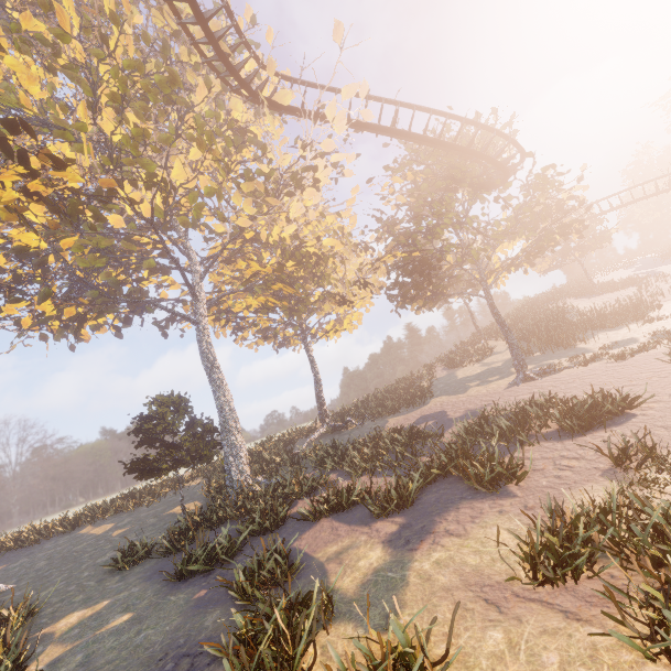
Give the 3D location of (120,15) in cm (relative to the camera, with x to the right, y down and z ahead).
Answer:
(-1195, -1779, 1943)

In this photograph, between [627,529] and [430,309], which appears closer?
[627,529]

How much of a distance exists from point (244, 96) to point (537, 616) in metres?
23.5

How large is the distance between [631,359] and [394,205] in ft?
59.7

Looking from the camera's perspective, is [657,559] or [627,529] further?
[627,529]

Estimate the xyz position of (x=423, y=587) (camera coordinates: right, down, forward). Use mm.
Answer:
(1857, 5313, 7483)

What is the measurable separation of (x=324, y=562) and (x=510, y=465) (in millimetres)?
6308

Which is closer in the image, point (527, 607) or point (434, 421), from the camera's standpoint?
point (527, 607)

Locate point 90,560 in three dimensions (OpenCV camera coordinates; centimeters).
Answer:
(-1128, 1035, 1632)

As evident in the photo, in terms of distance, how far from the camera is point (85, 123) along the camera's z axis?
13.9 metres

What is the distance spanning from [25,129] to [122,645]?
17.1 m

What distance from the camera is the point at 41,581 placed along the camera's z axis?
15.4 m

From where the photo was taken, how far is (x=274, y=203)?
2044 centimetres

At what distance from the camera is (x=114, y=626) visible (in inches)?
400

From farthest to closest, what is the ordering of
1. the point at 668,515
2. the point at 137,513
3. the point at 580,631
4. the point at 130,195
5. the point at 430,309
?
the point at 430,309 > the point at 137,513 > the point at 130,195 > the point at 668,515 > the point at 580,631

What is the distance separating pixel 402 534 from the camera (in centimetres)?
981

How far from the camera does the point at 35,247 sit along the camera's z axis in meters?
16.0

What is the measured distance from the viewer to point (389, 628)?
221 inches

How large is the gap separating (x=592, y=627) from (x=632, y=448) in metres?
6.54

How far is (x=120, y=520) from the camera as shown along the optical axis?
2129 centimetres

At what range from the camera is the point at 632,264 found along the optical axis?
5124 cm

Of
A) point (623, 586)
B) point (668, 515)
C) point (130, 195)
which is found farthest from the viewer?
point (130, 195)

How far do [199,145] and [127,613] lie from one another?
59.6ft
